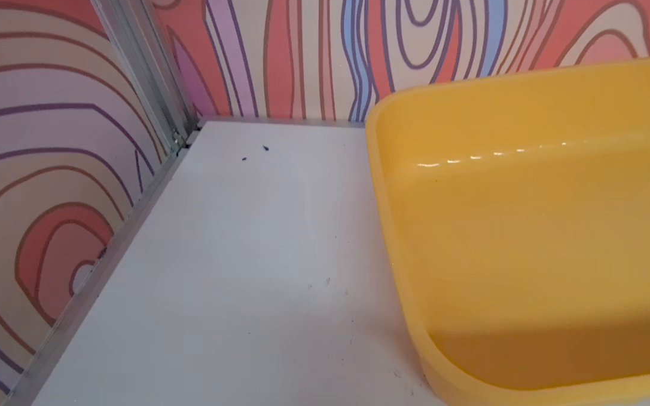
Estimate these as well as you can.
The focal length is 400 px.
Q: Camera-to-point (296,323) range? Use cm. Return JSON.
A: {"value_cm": 27.8}
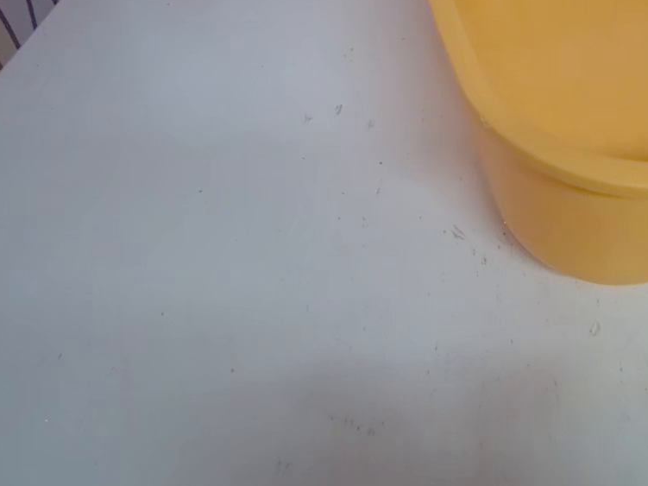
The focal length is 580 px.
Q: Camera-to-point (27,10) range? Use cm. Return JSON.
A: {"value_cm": 41.6}
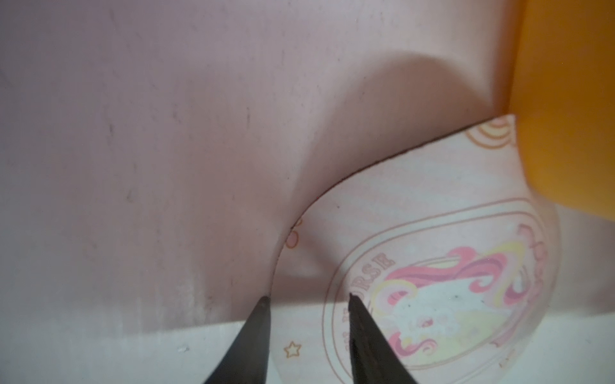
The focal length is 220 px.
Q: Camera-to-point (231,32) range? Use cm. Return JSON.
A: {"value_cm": 6.9}
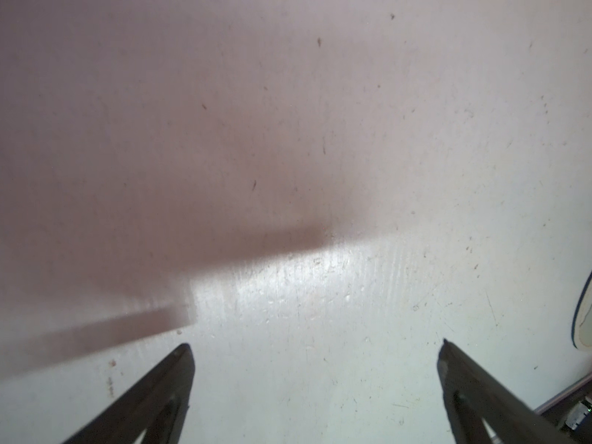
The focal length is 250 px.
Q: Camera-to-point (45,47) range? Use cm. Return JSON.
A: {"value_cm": 7.3}
